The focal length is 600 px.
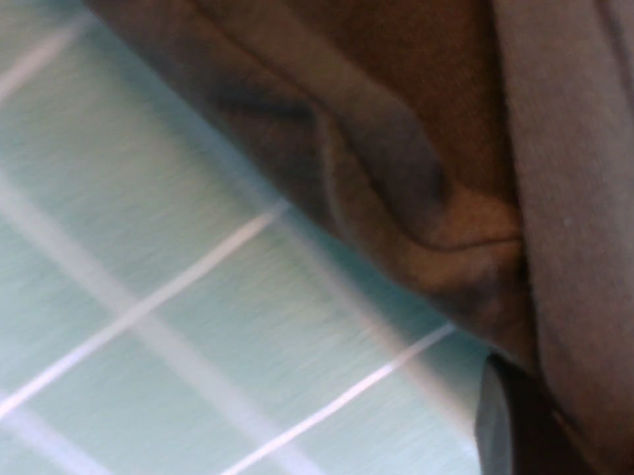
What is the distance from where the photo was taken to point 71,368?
136 millimetres

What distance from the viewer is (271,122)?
0.370ft

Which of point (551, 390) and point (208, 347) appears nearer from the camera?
point (551, 390)

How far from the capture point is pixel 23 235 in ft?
0.407

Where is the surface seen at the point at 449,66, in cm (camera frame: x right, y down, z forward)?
(2.4, -3.1, 11.1)

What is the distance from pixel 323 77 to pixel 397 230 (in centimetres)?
3.2

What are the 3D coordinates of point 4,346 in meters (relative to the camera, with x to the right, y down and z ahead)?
(-0.068, 0.024, 0.132)

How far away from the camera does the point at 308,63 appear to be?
11.0cm

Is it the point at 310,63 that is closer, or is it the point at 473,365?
the point at 310,63

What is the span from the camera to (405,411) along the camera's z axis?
0.148m

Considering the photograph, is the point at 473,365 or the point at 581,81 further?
the point at 473,365

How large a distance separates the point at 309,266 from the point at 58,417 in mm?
69

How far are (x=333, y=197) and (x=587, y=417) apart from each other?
0.057 meters

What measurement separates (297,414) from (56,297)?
0.202 ft

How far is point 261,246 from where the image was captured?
129 millimetres

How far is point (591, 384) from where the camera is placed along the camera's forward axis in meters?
0.094

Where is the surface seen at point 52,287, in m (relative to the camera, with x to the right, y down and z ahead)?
(-0.056, 0.011, 0.129)

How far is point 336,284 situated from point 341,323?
0.034 ft

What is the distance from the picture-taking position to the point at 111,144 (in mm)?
119

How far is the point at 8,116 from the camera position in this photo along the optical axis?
0.116 metres

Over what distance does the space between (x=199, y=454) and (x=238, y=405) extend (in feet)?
0.056
